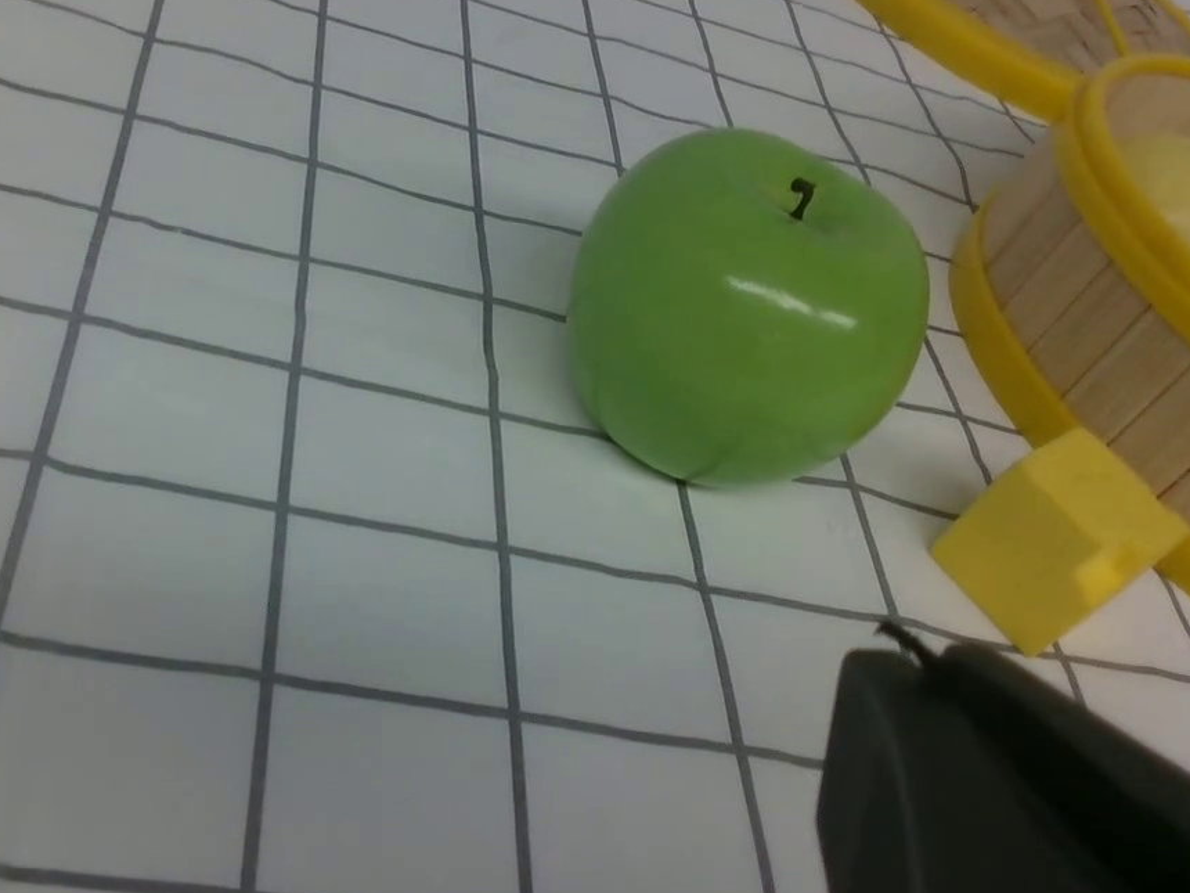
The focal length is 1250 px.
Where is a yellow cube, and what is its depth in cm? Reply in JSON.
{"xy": [1056, 554], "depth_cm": 28.4}
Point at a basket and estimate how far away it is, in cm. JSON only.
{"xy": [1075, 317], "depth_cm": 34.5}
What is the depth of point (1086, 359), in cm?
34.1
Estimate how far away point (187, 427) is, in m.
0.255
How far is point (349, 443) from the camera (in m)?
0.267
